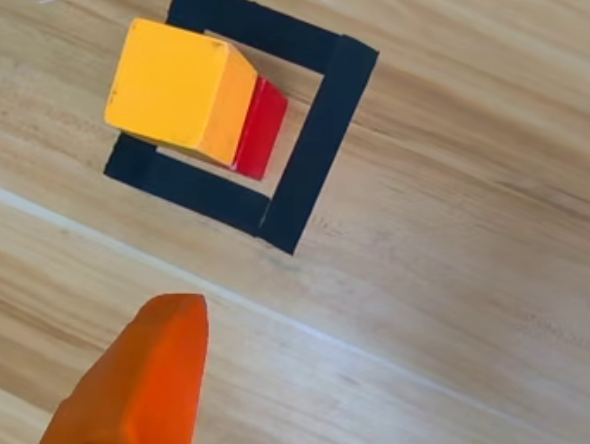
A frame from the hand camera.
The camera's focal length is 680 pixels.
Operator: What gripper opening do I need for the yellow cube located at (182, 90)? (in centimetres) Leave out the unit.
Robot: 4.9
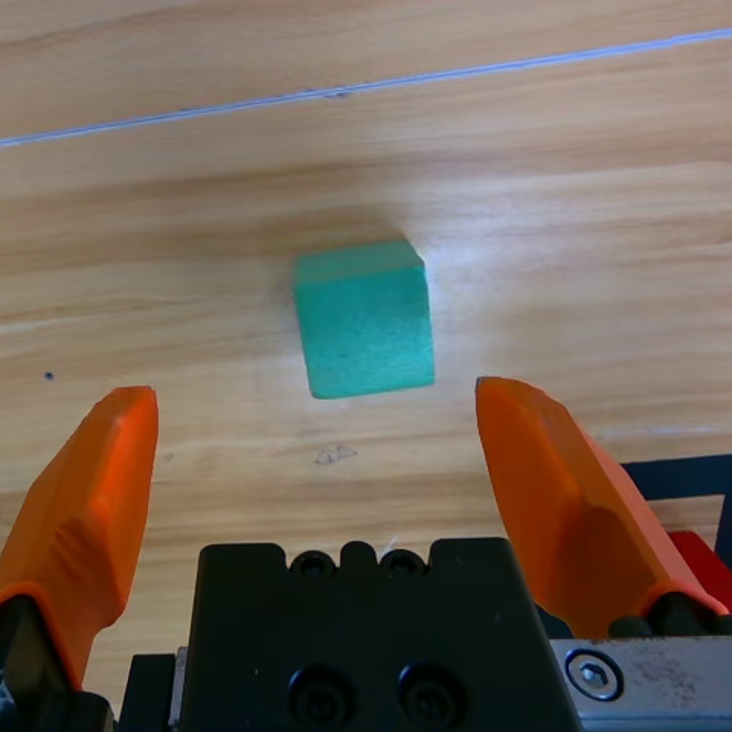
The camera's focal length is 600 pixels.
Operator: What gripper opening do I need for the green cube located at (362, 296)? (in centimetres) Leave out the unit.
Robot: 3.9
